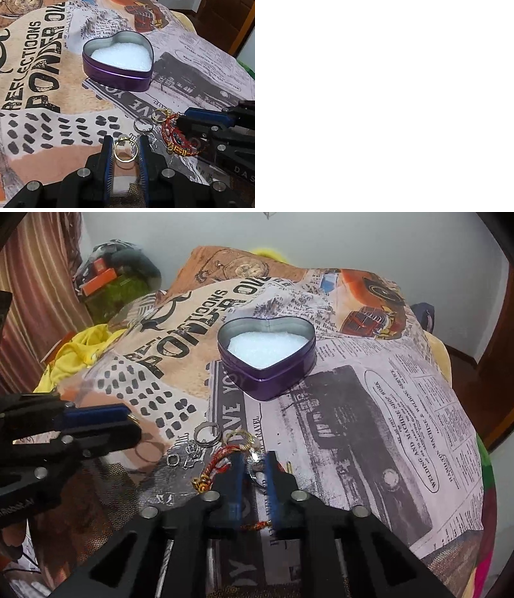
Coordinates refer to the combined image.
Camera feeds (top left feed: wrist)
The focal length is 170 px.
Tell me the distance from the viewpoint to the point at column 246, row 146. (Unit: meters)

0.105

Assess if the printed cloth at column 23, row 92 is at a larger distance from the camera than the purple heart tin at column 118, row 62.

no

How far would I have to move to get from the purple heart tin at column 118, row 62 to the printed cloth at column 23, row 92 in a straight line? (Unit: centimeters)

12.6

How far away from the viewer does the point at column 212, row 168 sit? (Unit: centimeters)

14.9

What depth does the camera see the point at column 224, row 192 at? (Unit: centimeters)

6.0

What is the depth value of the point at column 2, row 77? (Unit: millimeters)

171

